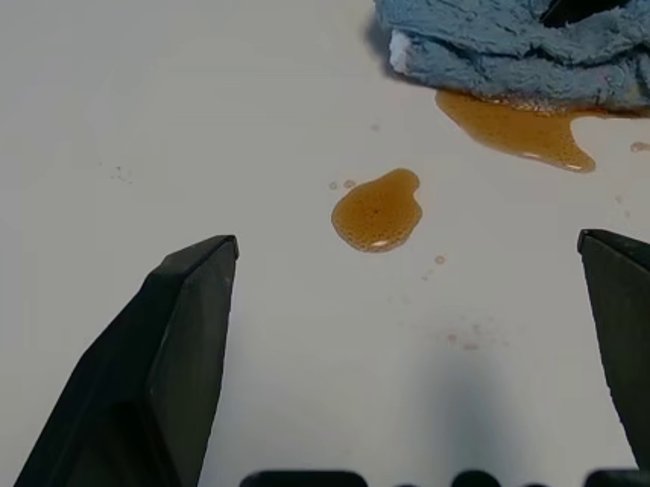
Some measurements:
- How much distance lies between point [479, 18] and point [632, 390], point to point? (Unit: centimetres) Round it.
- 21 cm.
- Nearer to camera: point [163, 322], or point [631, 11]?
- Point [163, 322].
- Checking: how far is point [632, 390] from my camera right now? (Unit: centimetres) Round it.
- 10 cm.
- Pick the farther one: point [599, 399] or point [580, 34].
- Point [580, 34].
